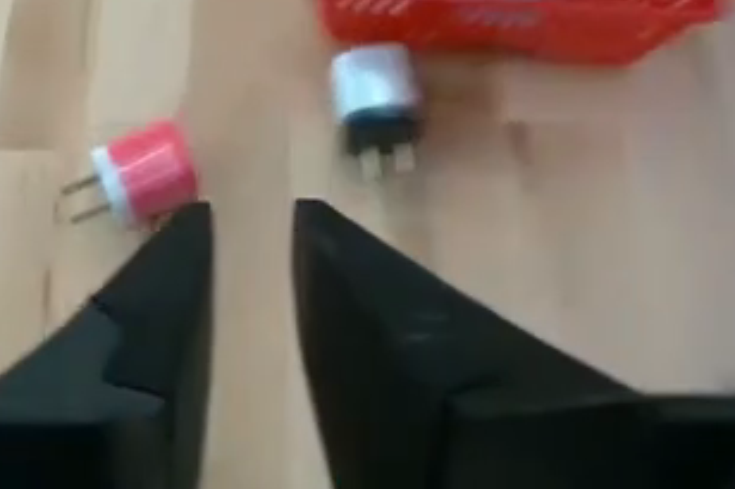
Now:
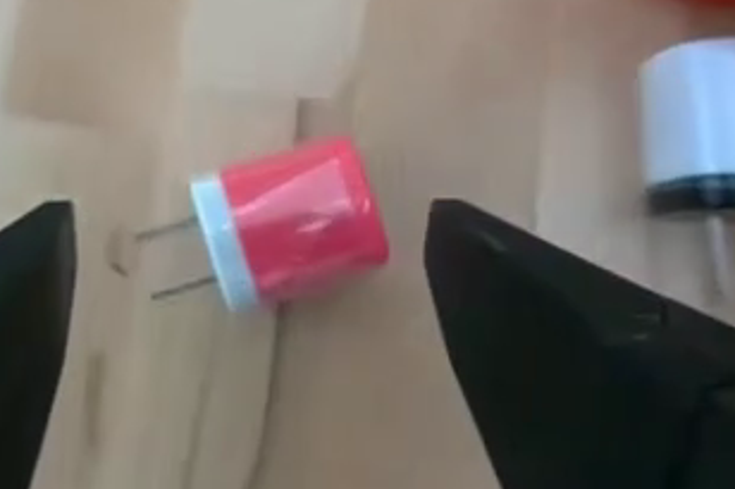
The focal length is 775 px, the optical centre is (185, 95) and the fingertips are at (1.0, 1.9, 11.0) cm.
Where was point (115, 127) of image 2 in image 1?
[52, 146]
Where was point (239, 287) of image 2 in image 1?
[124, 209]
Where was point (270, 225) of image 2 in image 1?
[140, 175]
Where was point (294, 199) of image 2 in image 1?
[148, 155]
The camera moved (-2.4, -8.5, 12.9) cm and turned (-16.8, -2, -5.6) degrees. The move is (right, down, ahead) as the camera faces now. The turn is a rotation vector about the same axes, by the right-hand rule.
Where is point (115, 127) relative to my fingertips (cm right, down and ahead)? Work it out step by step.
Same point in image 1: (52, 146)
Lens distortion: small
Corrected for the turn = (52, 146) rotated by (16.8, 2, 5.6) degrees = (84, -96)
Shift in y = -96 - 127 = -223 px
Pixels from centre = -96 - 95 = -191 px
Depth = (focal length × move down - pixels from centre × move ahead) / shift = (775 × (-8.5) - (-191) × 12.9) / (-223) = (-6587.5 - (-2463.9)) / (-223) = -4123.6 / (-223) = 18.5 cm
Right of the camera = (x - centre x) × depth / focal length = (115 - 185) × 18.5 / 775 = -1.7 cm
Down from the camera = (y - centre y) × depth / focal length = (127 - 95) × 18.5 / 775 = 0.8 cm
Offset = (right, down, depth) - fingertips = (-1.7, 0.8, 18.5) - (1.0, 1.9, 11.0) = (-2.7, -1.1, 7.5) cm
Is that point where the fingertips would close? no
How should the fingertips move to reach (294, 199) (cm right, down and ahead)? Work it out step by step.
Same point in image 1: (148, 155)
Lens distortion: small
Corrected for the turn = (148, 155) rotated by (16.8, 2, 5.6) degrees = (180, -77)
Shift in y = -77 - 199 = -276 px
Pixels from centre = -77 - 95 = -172 px
Depth = (focal length × move down - pixels from centre × move ahead) / shift = (775 × (-8.5) - (-172) × 12.9) / (-276) = (-6587.5 - (-2218.8)) / (-276) = -4368.7 / (-276) = 15.8 cm
Right of the camera = (x - centre x) × depth / focal length = (294 - 185) × 15.8 / 775 = 2.2 cm
Down from the camera = (y - centre y) × depth / focal length = (199 - 95) × 15.8 / 775 = 2.1 cm
Offset = (right, down, depth) - fingertips = (2.2, 2.1, 15.8) - (1.0, 1.9, 11.0) = (1.2, 0.2, 4.8) cm
Is that point where the fingertips would close? no
